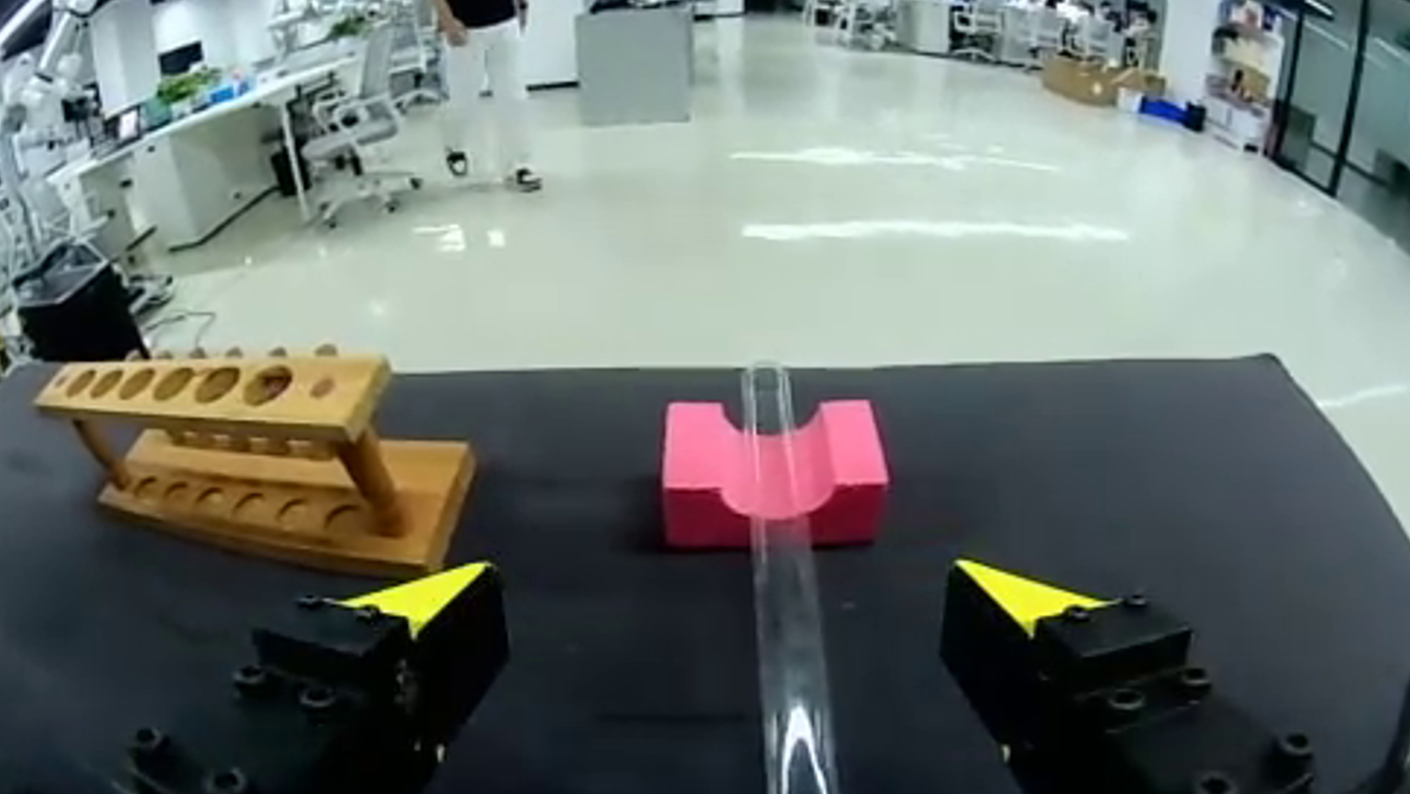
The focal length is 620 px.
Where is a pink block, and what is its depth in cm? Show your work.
Position in the image: (710, 491)
Edges: (663, 476), (885, 472)
Size in pixels = √((885 − 663)² + (476 − 472)²) = 222 px
Physical size ≈ 7.8 cm
Depth = focal length × physical size / size in pixels = 620 × 7.8 / 222 = 21.8 cm
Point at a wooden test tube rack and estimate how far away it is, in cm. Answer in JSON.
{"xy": [258, 456], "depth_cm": 22.8}
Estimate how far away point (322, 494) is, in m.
0.22
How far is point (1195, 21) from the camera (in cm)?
421.6
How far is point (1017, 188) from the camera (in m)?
2.84
